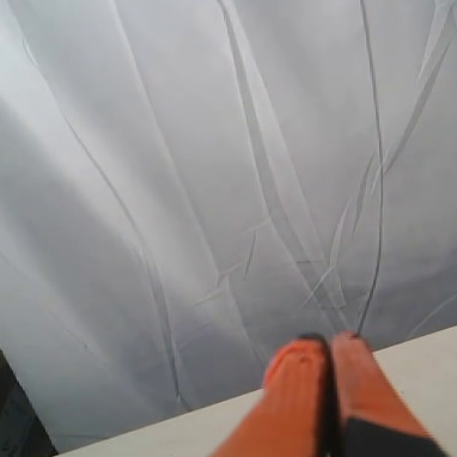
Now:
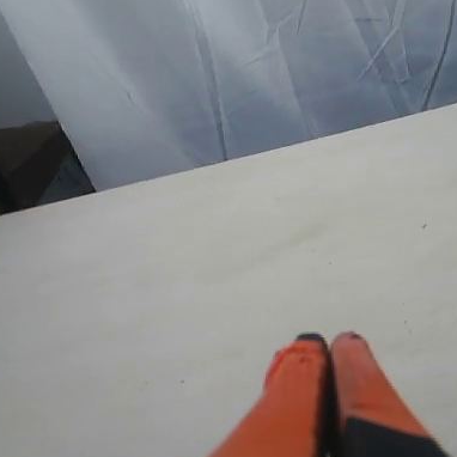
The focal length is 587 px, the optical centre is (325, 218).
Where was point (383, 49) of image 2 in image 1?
[321, 284]
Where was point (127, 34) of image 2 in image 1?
[86, 291]
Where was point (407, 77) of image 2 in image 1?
[344, 304]
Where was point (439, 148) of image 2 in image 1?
hidden
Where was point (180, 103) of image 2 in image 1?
[134, 345]
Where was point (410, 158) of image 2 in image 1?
hidden
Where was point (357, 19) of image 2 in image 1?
[297, 262]
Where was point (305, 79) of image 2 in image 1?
[253, 313]
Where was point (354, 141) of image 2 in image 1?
hidden
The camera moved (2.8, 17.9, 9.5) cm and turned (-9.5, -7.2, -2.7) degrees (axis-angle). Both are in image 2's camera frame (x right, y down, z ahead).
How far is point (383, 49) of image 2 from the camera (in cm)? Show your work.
Match in image 1: (321, 284)
Lens distortion: small
Without the rotation = (321, 284) rotated by (9.5, 7.2, 2.7) degrees = (394, 188)
Disparity in y = 188 - 49 = 139 px
Pixels from centre = 188 - 218 = -30 px
Depth = (focal length * move down - pixels from centre * move ahead) / disparity = (587 * 17.9 - (-30) * 9.5) / 139 = (10507.3 - (-285)) / 139 = 10792.3 / 139 = 77.6 cm
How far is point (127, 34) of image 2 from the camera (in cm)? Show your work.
Match in image 1: (86, 291)
Lens distortion: small
Without the rotation = (86, 291) rotated by (9.5, 7.2, 2.7) degrees = (169, 183)
Disparity in y = 183 - 34 = 149 px
Pixels from centre = 183 - 218 = -35 px
Depth = (focal length * move down - pixels from centre * move ahead) / disparity = (587 * 17.9 - (-35) * 9.5) / 149 = (10507.3 - (-332.5)) / 149 = 10839.8 / 149 = 72.8 cm
